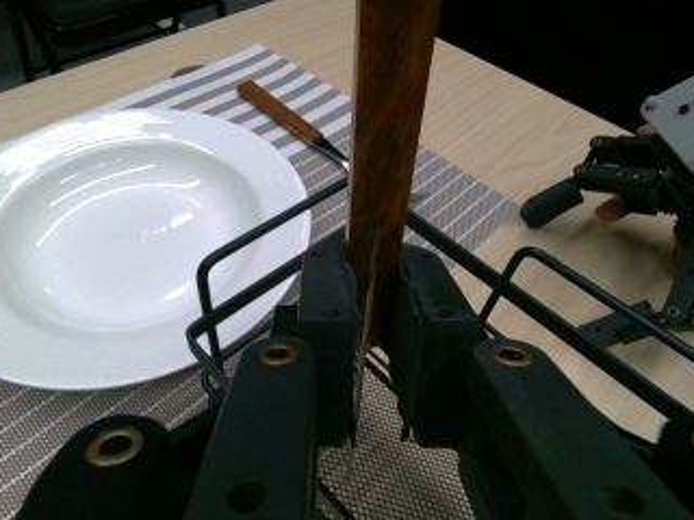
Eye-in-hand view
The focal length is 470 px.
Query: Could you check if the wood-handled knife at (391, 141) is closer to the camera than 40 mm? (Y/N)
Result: N.
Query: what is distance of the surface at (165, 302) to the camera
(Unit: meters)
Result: 0.263 m.
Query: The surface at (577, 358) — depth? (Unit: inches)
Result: 10.9 in.
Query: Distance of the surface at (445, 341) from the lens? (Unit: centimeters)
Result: 7.8 cm.
